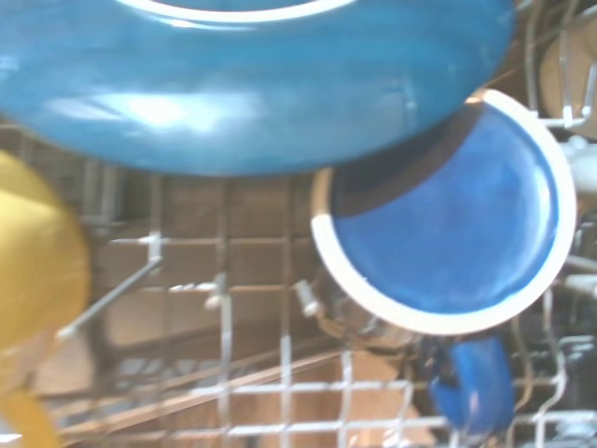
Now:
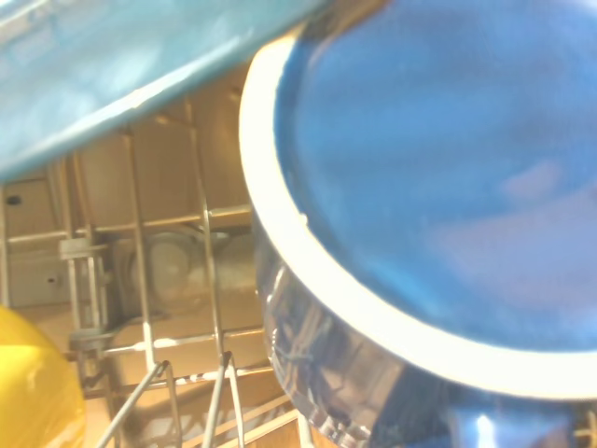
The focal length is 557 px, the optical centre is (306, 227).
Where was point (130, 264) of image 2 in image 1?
hidden
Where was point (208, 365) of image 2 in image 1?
[207, 275]
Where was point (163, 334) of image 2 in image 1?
[171, 234]
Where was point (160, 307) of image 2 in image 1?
[171, 209]
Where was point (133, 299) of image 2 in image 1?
[146, 198]
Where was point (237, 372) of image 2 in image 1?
[234, 285]
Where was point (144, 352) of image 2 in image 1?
[150, 248]
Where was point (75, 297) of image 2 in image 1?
[90, 186]
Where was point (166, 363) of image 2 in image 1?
[169, 264]
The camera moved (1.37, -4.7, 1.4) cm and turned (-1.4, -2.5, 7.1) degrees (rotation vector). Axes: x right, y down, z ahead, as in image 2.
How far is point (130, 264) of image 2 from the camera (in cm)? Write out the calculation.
Same point in image 1: hidden, so can't triangulate
Estimated depth ≈ 27.3 cm
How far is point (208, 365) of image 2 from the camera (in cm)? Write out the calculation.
Same point in image 1: (207, 275)
Lens distortion: small
With the camera's turn undone = (207, 275) rotated by (1.4, 2.5, -7.1) degrees = (238, 271)
Parallax in y = 271 − 365 = -94 px
Pixels from centre = 271 − 227 = 44 px
Depth = (focal length × move down − pixels from centre × move ahead) ÷ parallax = (557 × (-4.7) − 44 × 1.4) ÷ (-94) = (-2617.9 − 61.6) ÷ (-94) = -2679.5 ÷ (-94) = 28.5 cm
